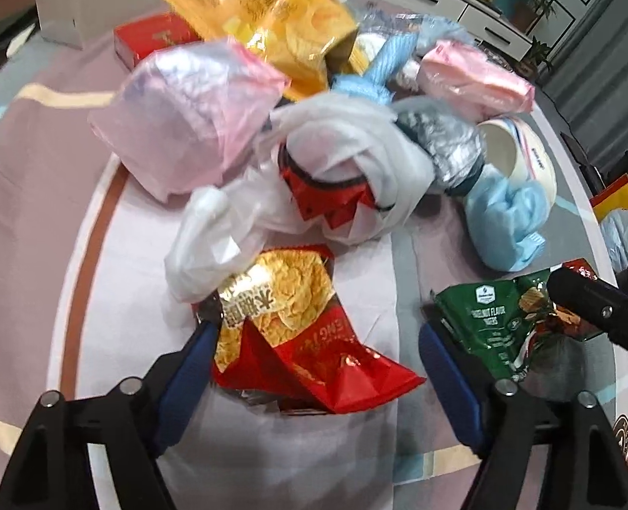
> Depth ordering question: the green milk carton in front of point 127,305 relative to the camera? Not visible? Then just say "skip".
skip
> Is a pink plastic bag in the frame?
yes
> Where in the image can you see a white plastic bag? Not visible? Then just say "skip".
351,162
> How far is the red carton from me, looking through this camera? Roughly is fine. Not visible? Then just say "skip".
From the lens, the red carton is about 16 centimeters away.
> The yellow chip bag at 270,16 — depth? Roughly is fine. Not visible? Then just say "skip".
Relative to the camera, the yellow chip bag at 270,16 sits at a depth of 15 centimeters.
